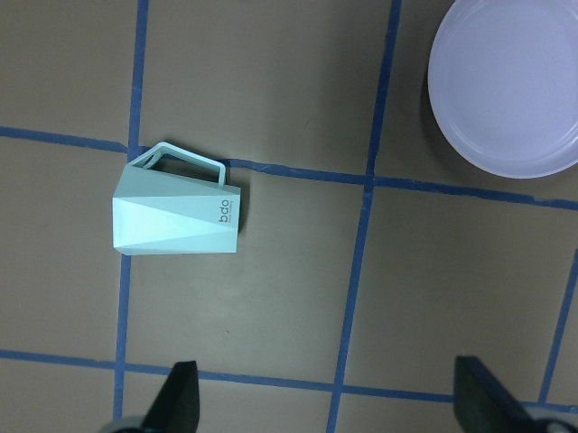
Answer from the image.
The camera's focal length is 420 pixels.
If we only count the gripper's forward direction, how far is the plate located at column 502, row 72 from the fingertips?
About 27.3 centimetres.
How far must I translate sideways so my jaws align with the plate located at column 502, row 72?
Right 19.8 centimetres.
